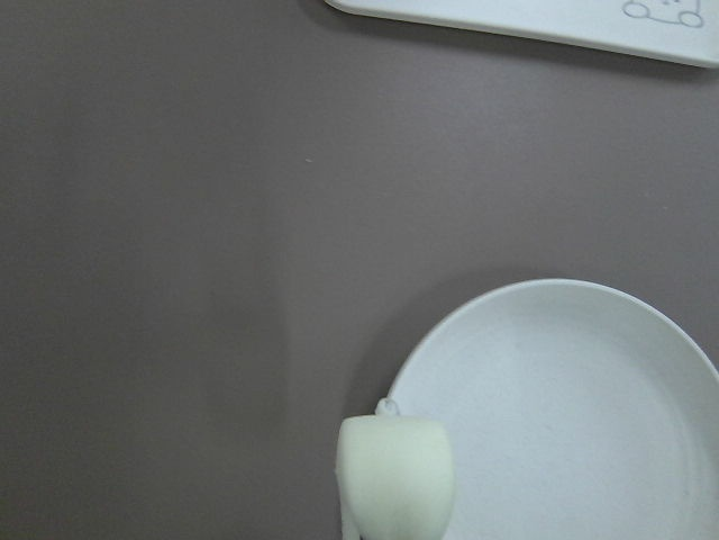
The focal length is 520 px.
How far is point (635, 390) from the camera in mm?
291

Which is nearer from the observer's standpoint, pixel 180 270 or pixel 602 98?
pixel 180 270

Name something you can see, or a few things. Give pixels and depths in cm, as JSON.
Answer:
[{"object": "bun", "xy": [396, 474], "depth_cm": 13.6}, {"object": "plate", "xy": [561, 415], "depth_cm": 28.5}]

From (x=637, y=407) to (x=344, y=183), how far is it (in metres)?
0.21

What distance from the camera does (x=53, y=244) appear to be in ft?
0.91

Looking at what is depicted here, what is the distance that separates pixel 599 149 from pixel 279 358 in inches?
9.29

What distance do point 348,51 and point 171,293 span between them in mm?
180

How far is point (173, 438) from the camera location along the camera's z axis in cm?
26.4

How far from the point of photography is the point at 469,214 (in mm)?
310

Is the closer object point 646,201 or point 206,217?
point 206,217

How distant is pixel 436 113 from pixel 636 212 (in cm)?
13.8

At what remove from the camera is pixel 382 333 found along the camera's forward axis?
0.943ft

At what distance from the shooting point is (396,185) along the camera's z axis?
308mm

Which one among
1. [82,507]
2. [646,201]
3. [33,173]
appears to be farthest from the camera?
[646,201]

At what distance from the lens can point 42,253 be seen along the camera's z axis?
275 millimetres

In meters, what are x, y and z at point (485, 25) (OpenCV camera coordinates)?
(0.079, -0.156, 0.329)

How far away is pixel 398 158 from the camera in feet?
1.02

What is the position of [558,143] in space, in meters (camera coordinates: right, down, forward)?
(0.125, -0.081, 0.327)
